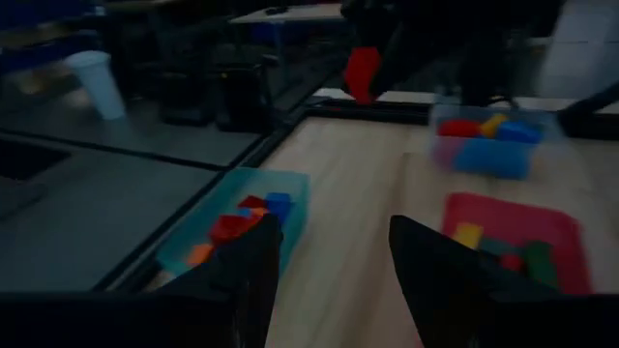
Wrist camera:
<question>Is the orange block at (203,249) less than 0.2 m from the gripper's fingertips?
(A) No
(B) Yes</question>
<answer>A</answer>
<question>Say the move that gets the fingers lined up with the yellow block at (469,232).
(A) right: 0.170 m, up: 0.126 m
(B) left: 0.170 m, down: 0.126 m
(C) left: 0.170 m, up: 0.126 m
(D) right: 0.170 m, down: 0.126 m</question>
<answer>D</answer>
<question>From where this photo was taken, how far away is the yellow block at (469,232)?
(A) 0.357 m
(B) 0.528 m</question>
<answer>A</answer>
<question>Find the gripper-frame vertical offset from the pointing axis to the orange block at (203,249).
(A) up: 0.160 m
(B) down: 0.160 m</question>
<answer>B</answer>
